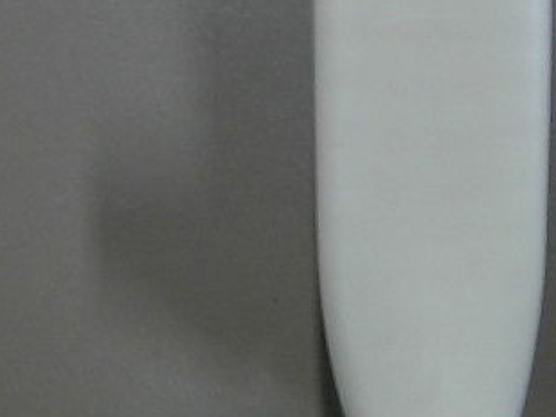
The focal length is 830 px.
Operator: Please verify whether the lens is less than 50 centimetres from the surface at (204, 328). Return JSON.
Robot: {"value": true}
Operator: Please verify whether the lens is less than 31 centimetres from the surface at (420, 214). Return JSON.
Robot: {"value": true}
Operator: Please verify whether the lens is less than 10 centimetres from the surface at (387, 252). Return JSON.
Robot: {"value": false}
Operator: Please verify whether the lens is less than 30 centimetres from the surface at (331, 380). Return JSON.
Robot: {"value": true}
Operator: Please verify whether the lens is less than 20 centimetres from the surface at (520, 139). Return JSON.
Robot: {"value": true}
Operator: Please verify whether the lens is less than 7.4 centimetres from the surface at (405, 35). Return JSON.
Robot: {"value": false}
